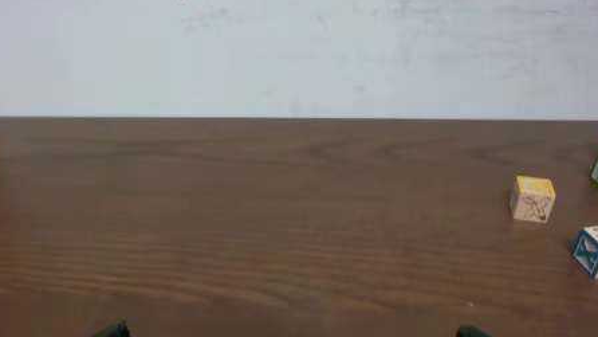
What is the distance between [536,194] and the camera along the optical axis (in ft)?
1.27

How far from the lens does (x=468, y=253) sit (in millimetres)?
363

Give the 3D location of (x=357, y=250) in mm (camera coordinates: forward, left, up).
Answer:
(369, -50, -70)

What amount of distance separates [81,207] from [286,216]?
0.21 m

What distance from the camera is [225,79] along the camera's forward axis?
598mm

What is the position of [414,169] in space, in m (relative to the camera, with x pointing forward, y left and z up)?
(0.486, -0.128, -0.002)

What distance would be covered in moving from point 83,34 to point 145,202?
285 millimetres

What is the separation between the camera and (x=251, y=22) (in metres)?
0.56

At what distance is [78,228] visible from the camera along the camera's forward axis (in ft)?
1.33

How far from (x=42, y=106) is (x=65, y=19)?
0.14 metres

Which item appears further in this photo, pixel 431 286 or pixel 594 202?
pixel 594 202

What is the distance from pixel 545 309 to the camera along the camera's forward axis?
0.31m

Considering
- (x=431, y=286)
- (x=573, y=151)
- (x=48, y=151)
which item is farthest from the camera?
(x=48, y=151)

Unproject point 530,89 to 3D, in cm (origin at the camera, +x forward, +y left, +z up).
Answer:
(57.6, -30.1, 10.3)

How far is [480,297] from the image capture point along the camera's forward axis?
32.0 cm

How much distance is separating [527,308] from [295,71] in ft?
1.30

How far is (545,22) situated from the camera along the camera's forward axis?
53.7 centimetres

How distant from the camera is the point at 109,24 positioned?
0.57 m

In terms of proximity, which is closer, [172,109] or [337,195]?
[337,195]

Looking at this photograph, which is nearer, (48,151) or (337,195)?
(337,195)

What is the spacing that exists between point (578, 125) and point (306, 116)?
359 millimetres

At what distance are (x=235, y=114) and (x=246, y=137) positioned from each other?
0.07 metres

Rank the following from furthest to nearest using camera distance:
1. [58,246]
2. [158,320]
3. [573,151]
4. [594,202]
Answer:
[573,151] > [594,202] > [58,246] > [158,320]
